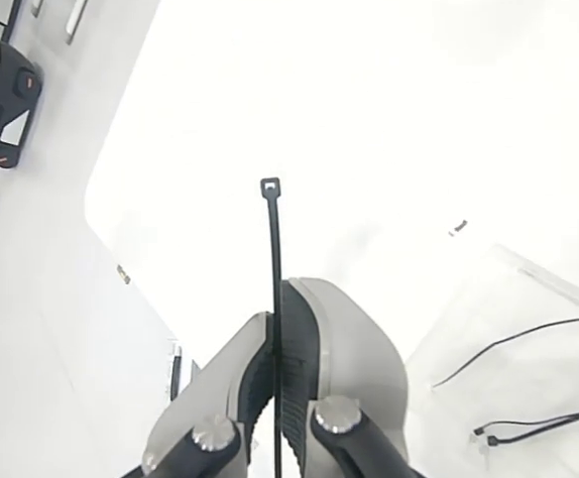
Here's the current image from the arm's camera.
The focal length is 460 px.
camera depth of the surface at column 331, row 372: 9.8 cm.
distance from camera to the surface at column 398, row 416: 9.5 cm.
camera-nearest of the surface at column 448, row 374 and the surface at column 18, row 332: The surface at column 448, row 374.
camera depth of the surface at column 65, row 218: 219.2 cm.
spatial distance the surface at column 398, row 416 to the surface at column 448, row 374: 17.6 cm.
